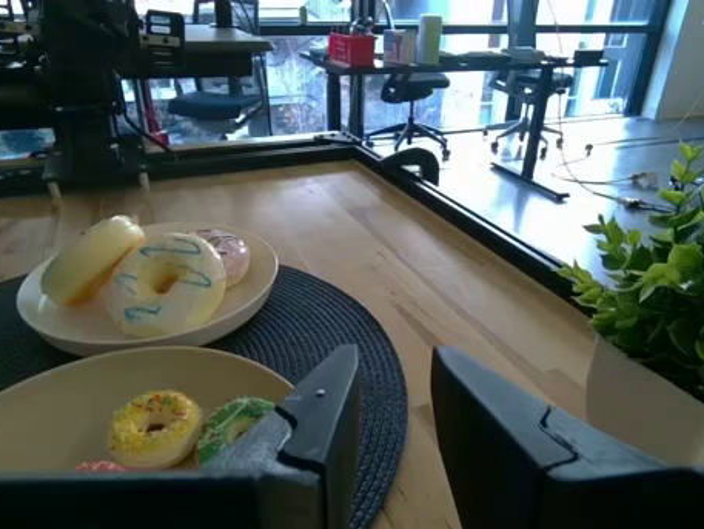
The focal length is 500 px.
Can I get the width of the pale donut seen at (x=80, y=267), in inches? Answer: Looks like 1.3 in.
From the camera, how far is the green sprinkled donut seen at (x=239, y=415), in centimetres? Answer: 25.8 cm or so.
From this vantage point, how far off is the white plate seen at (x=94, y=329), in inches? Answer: It's 14.2 in away.
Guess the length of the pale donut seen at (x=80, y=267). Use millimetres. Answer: Approximately 80 mm.
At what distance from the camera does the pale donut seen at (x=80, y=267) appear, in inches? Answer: It's 13.9 in away.
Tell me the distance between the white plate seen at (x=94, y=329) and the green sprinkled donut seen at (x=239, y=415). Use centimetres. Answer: Just about 16.9 cm.
